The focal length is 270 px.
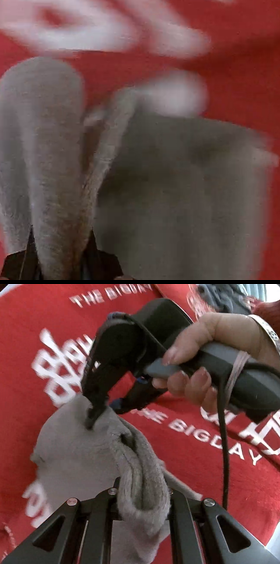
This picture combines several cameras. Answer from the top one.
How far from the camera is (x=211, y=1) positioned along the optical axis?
13.5 cm

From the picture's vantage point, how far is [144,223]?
149mm

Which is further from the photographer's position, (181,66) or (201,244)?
(181,66)

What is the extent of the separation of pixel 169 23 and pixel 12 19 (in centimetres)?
9.8

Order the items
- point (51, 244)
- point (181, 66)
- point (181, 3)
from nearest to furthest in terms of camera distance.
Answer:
point (51, 244)
point (181, 3)
point (181, 66)

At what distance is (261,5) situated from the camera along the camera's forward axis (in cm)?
13.8

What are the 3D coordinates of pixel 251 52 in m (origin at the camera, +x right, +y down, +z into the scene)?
(0.095, -0.070, 0.197)

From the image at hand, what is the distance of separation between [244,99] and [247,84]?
1.3 cm

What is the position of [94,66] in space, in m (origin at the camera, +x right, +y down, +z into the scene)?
(-0.032, -0.054, 0.191)

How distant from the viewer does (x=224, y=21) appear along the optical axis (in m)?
0.150

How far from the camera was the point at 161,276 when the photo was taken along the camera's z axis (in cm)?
14.7

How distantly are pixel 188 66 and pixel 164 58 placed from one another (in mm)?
25

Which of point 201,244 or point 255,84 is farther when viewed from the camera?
point 255,84

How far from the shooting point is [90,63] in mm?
186

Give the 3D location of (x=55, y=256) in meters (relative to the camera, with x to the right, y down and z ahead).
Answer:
(-0.029, 0.043, 0.088)

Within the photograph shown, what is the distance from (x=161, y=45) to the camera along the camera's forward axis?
0.171 m

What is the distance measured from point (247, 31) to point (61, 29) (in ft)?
0.402

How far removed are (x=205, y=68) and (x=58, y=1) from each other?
0.427 ft

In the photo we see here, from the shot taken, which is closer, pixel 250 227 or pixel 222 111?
pixel 250 227

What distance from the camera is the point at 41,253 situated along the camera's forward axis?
0.087 meters

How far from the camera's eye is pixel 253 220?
6.07 inches

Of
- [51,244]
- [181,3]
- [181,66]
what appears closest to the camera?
[51,244]

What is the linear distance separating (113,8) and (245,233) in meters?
0.152
